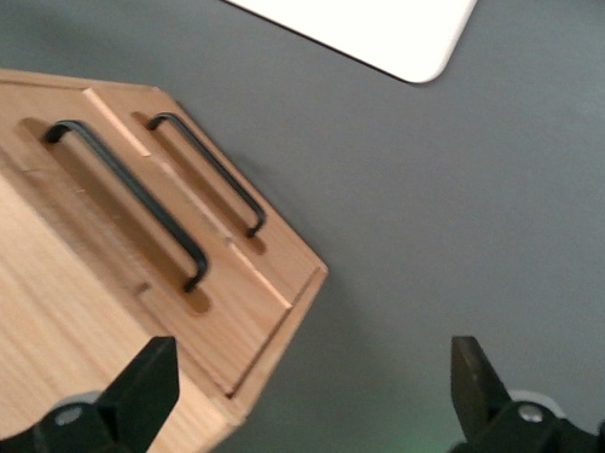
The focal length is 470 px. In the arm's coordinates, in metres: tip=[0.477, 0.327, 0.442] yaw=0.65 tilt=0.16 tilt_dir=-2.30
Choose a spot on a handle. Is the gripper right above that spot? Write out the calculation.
Handle: at (58, 129)
Where the gripper would land: (387, 170)
Offset right in the image ~ -0.235 m
Offset up in the image ~ 0.068 m
Image right, in the arm's axes = (cos(yaw), sin(yaw)) = (cos(0.65), sin(0.65)) = (0.796, 0.605)
Image up, in the arm's axes = (-sin(yaw), cos(yaw)) = (-0.605, 0.796)
Move = offset right * image right + offset up * image up = -0.235 * (0.796, 0.605) + 0.068 * (-0.605, 0.796) = (-0.228, -0.088) m
Target = tip + move = (0.477, 0.327) + (-0.228, -0.088) = (0.249, 0.239) m
Distance to move = sqrt((-0.228)**2 + (-0.088)**2) = 0.244 m
Lined up (within 0.02 m)? 0.244 >= 0.02, so no
